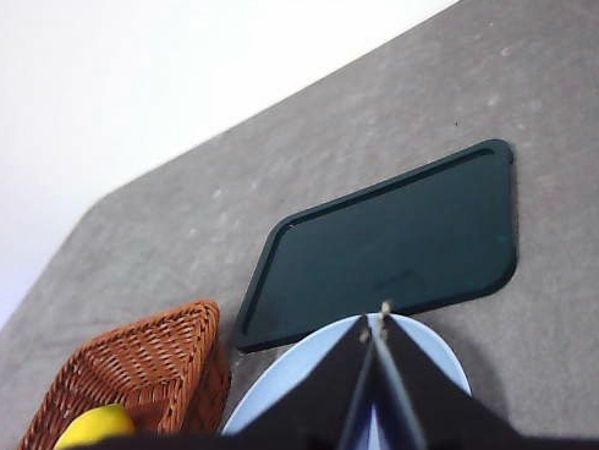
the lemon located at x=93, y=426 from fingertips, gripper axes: Left: 22 cm / down: 24 cm / forward: 25 cm.
